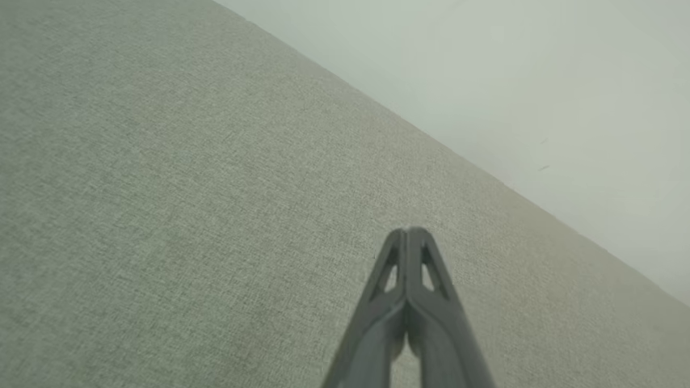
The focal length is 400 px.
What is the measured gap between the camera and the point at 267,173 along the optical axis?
266 millimetres

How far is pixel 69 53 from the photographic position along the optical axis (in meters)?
0.275

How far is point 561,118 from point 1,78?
633 millimetres

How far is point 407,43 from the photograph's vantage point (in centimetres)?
58.4

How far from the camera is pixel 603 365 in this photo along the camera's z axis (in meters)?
0.275

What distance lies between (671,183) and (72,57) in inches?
31.09

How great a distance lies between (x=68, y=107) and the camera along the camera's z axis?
238 mm

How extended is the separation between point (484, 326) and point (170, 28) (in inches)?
13.72

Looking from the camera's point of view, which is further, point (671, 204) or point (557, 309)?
point (671, 204)

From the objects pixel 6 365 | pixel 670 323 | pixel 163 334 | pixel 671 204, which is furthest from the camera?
pixel 671 204

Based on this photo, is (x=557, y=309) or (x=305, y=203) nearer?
(x=305, y=203)

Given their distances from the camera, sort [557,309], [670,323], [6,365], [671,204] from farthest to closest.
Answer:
[671,204]
[670,323]
[557,309]
[6,365]

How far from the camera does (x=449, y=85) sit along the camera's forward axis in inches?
23.57

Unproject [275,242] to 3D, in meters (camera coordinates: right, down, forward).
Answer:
(-0.039, 0.028, 0.230)

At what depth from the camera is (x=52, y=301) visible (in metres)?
0.163

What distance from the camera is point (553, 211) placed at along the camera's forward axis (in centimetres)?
65.9

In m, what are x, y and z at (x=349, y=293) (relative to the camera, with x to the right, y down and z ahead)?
(0.003, 0.058, 0.225)

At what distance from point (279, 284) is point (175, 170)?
0.293 ft

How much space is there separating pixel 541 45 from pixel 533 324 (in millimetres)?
437

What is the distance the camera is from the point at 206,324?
0.600 feet

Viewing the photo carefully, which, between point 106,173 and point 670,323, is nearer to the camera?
point 106,173

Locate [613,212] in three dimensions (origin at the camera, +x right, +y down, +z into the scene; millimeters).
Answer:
(478, 31, 636)

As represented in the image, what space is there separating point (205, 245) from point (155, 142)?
0.076 metres
